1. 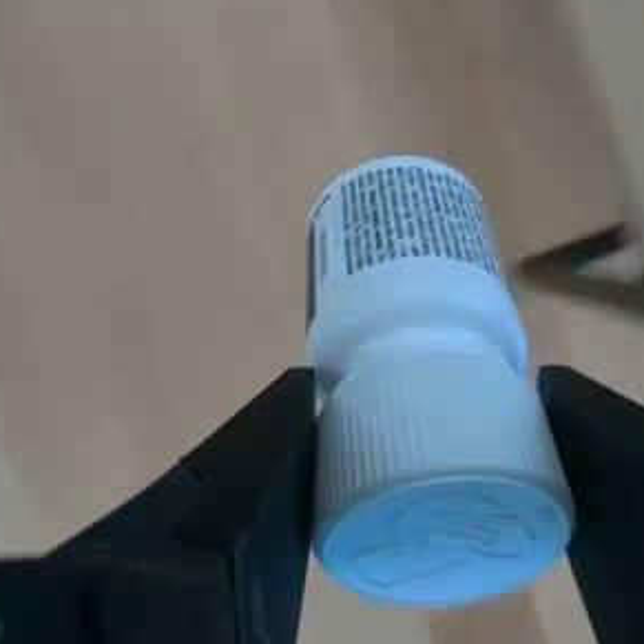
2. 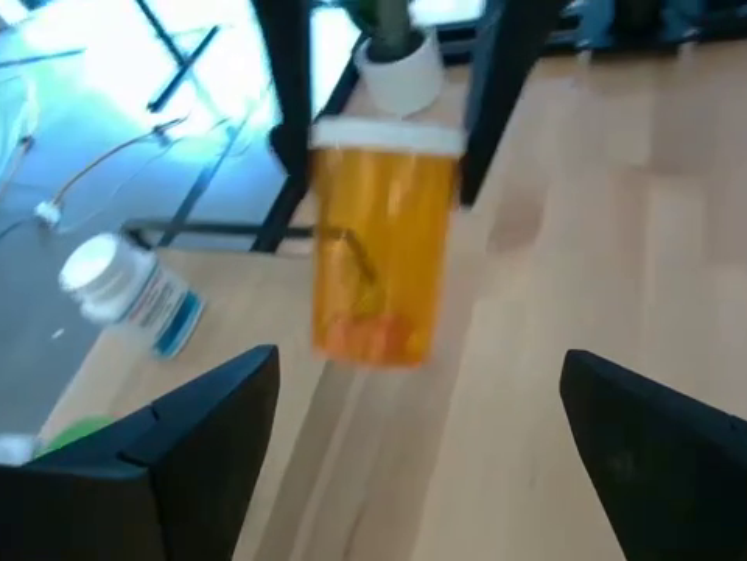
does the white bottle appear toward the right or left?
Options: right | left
left
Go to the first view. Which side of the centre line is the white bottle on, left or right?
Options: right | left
right
